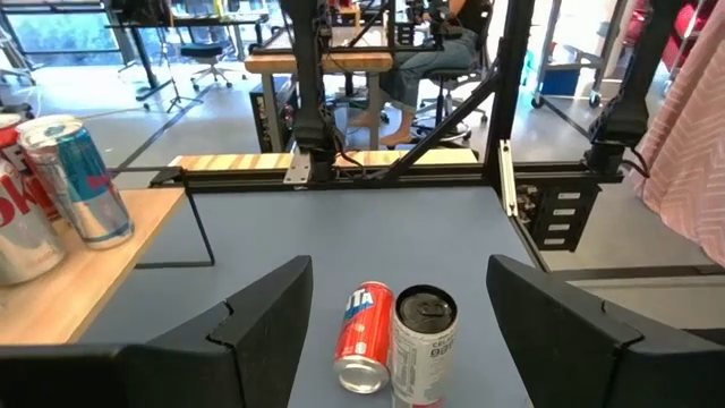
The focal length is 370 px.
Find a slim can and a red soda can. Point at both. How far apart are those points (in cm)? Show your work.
Slim can: at (426, 309), depth ≈ 31.2 cm
Red soda can: at (364, 341), depth ≈ 38.5 cm
Gap across the image ≈ 7.6 cm
Depth gap = 38.5 - 31.2 = 7.3 cm
Total distance = √(gap across the image² + depth gap²) = √(7.6² + 7.3²) = 10.5 cm
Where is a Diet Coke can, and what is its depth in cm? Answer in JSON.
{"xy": [31, 247], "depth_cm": 34.7}
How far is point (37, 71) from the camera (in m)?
4.053
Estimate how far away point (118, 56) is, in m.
3.601
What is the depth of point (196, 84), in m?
3.656
